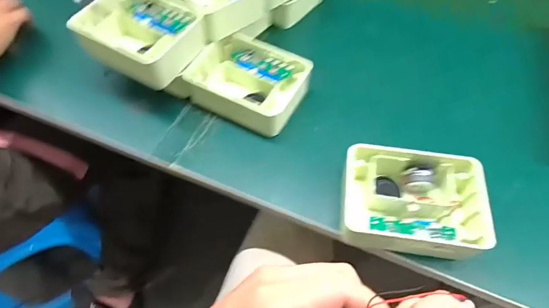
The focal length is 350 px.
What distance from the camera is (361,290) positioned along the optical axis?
0.194 metres

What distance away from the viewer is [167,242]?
0.967m

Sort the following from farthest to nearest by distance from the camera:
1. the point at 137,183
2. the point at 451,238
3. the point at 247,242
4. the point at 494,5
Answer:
1. the point at 137,183
2. the point at 494,5
3. the point at 247,242
4. the point at 451,238

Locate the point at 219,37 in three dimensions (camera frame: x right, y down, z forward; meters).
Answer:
(-0.077, -0.163, 0.482)

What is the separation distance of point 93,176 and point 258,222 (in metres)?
0.428

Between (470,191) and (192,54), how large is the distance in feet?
1.255

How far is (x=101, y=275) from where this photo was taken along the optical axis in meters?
0.799

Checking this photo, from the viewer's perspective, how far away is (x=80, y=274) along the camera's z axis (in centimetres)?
103.5

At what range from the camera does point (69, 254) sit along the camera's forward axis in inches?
40.21

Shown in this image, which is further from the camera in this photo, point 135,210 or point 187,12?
point 135,210

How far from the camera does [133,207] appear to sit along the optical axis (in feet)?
2.781

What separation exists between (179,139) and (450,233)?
34.2 cm

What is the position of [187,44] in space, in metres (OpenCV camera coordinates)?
(-0.115, -0.146, 0.459)

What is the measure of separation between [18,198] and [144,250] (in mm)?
428

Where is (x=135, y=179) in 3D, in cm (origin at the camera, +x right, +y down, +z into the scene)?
(-32.5, 5.9, 80.5)

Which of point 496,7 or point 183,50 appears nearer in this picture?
point 183,50

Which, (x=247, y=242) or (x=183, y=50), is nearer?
(x=183, y=50)

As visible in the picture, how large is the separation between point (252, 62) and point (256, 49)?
0.061 feet

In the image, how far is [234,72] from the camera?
48.7 cm

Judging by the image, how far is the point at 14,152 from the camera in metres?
0.575

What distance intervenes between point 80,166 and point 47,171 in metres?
0.054

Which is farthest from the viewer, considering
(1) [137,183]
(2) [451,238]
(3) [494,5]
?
(1) [137,183]

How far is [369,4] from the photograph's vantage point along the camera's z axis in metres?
0.646
